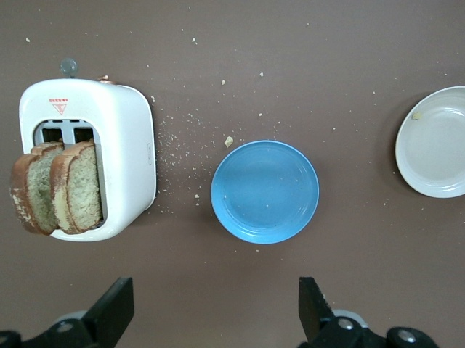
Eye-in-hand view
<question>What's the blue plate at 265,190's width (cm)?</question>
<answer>19.7</answer>
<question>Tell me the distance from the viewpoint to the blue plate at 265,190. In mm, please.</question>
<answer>535</answer>
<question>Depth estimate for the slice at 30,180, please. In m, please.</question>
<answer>0.313</answer>
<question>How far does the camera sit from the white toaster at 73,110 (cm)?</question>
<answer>35.2</answer>
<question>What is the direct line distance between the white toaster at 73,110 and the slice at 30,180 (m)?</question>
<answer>0.100</answer>
